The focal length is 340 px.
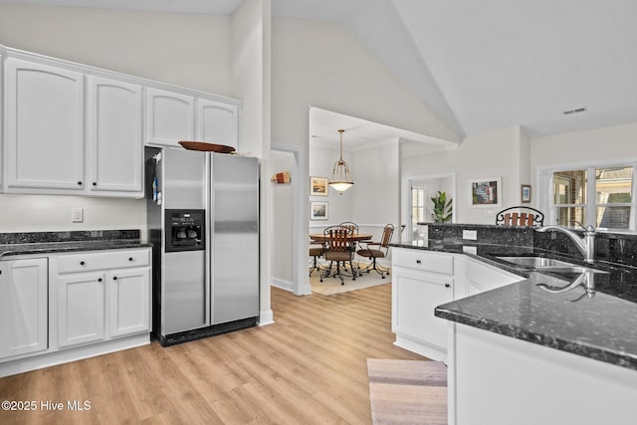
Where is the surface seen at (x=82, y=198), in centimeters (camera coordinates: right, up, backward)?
(-217, 13, -308)

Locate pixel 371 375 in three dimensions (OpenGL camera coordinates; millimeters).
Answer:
(379, -1161, -2393)

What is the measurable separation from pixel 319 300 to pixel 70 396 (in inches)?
112

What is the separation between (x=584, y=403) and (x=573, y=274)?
46.0 inches

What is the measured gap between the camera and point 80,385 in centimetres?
227

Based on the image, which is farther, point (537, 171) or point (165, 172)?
point (537, 171)

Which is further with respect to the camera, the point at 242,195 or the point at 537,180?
the point at 537,180

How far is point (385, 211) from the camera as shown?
24.5ft

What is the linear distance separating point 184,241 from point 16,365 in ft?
4.66

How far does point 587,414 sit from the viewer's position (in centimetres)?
71

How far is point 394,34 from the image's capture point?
4922mm

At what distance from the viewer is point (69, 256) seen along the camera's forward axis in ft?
8.46

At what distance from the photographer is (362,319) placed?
365 centimetres

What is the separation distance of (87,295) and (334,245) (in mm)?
3506

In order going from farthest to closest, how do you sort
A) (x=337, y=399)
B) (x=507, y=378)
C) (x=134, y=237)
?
(x=134, y=237), (x=337, y=399), (x=507, y=378)

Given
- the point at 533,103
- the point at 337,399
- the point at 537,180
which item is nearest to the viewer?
the point at 337,399

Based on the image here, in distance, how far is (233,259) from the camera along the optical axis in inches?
130

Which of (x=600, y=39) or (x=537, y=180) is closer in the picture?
(x=600, y=39)

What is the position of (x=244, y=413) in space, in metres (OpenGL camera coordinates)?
(-0.43, -1.17, -1.95)

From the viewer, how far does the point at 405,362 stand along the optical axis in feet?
8.52

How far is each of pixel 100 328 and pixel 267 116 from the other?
2454mm

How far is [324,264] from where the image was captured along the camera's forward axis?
7.55 metres

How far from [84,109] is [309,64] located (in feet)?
9.66
